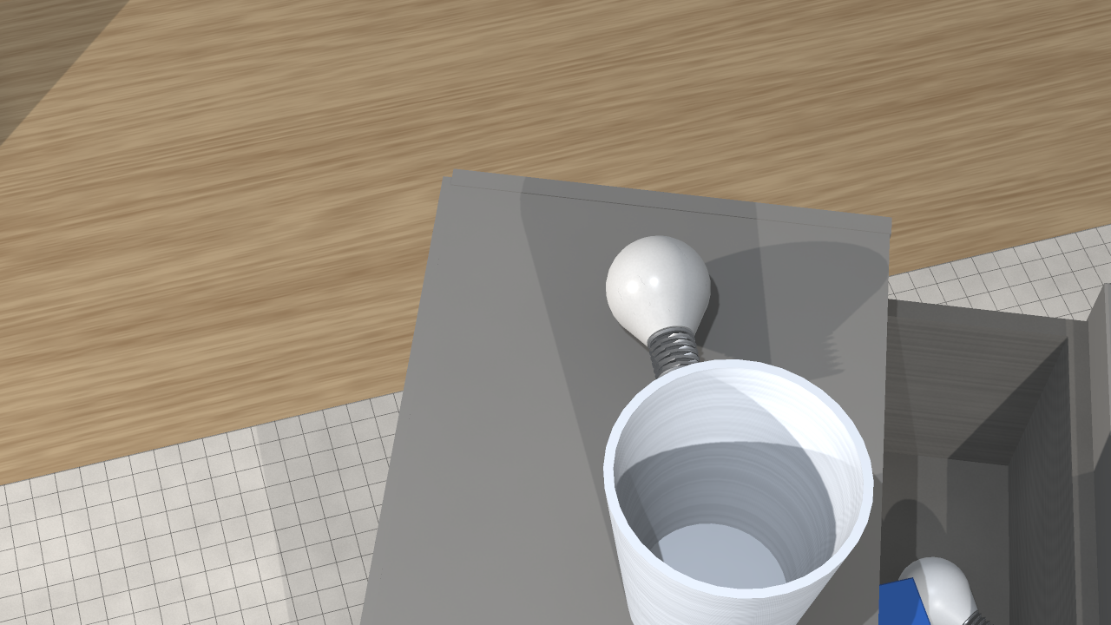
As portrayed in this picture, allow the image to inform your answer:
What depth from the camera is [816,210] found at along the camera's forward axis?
0.747 meters

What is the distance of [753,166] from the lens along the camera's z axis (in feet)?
7.768

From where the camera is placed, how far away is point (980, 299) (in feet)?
4.109

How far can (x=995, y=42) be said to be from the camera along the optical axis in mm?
2485

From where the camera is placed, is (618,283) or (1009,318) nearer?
(618,283)

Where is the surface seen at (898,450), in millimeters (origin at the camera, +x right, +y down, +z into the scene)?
(148, 59, 849)

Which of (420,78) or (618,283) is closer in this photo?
(618,283)

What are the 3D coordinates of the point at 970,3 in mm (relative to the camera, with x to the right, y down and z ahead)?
(532, -397, 2521)

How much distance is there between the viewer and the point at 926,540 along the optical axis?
829 mm

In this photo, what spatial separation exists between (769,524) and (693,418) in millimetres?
57

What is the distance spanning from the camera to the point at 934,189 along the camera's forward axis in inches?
92.76

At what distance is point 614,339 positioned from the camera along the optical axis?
28.10 inches

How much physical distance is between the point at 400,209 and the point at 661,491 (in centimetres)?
169.6

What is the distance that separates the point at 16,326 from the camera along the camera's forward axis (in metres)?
2.214

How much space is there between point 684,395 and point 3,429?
5.452 feet

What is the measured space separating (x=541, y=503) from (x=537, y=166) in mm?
1699

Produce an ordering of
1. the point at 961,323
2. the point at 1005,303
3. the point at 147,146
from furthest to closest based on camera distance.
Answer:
the point at 147,146 > the point at 1005,303 > the point at 961,323

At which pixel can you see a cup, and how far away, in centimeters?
(732,495), 65.6 centimeters
